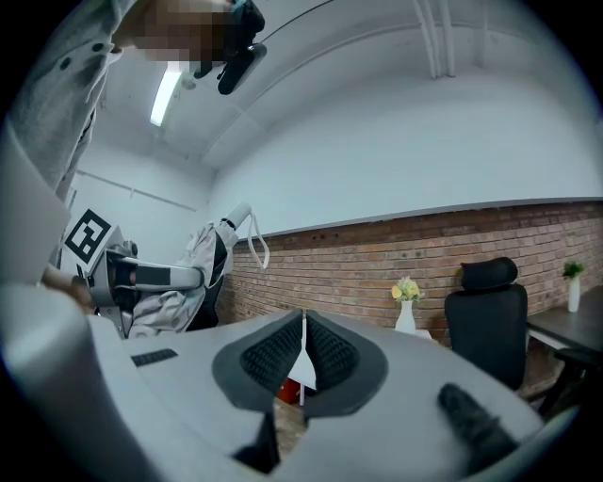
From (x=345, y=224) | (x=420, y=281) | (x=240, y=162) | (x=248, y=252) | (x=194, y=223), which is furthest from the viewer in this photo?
(x=194, y=223)

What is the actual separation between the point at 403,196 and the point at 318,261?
73.8 centimetres

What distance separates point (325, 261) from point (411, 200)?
70.4 cm

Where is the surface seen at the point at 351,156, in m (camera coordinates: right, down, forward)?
(0.367, -0.630, 0.948)

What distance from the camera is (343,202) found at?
3.028 ft

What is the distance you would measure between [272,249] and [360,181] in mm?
1011

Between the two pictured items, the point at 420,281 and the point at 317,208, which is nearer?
the point at 420,281

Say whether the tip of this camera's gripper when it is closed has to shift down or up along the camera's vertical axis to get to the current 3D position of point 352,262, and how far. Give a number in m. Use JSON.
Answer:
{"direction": "down", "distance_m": 0.096}

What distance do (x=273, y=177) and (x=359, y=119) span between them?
0.999 meters

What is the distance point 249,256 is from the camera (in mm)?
1640

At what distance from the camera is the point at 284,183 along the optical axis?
4.303ft

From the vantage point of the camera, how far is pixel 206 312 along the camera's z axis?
135.4 cm

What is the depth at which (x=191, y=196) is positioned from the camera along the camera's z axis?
237.5cm

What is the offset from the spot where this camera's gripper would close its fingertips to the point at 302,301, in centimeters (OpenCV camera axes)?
(0.7, 44.5, 100.2)

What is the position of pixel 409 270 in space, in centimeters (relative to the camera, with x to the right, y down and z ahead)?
(64.1, 18.1, 73.4)

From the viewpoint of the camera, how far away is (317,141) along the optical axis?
1.178 meters

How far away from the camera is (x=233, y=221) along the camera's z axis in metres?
0.237

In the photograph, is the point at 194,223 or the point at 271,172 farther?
the point at 194,223

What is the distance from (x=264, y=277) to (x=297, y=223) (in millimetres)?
695

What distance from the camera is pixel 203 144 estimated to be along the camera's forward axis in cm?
210.4

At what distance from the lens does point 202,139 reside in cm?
198.4

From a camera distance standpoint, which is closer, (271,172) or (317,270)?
(317,270)

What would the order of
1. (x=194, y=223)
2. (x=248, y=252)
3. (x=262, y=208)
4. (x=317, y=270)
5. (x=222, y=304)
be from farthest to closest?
(x=194, y=223) → (x=222, y=304) → (x=248, y=252) → (x=262, y=208) → (x=317, y=270)

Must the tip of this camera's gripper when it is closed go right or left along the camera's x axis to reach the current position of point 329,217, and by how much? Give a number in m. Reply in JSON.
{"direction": "right", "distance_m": 0.188}

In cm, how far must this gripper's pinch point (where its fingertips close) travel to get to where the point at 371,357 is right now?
6.7

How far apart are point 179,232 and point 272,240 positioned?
2.124 m

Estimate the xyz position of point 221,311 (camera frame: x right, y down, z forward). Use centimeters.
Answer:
(-120.3, 104.9, 183.0)
